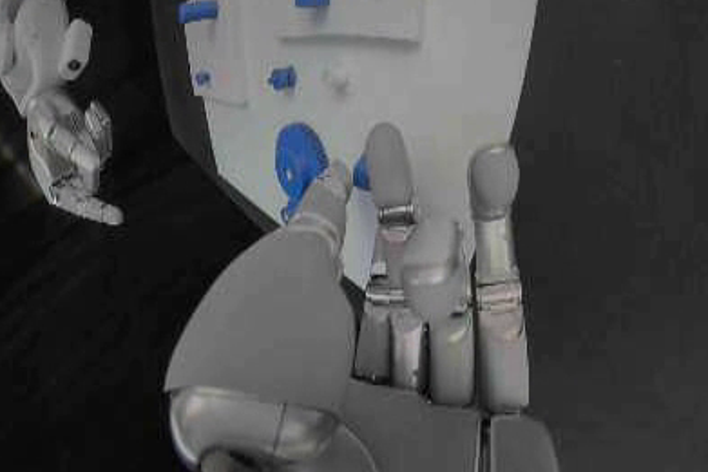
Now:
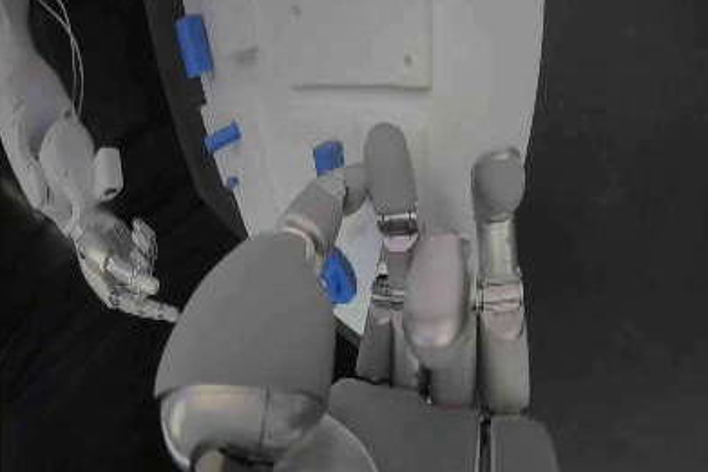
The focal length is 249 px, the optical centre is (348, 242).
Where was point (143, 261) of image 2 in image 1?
[92, 145]
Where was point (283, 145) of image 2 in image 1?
[262, 10]
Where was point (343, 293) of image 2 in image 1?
[309, 183]
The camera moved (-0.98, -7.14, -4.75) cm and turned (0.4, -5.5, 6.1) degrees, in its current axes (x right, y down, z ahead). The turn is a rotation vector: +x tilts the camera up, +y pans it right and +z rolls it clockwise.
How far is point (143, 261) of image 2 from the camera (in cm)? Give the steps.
In image 1: (92, 145)
Lens distortion: too large to triangulate
Depth: about 24.0 cm
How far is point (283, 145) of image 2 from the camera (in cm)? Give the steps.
In image 1: (262, 10)
Lens distortion: too large to triangulate
Depth: about 21.7 cm
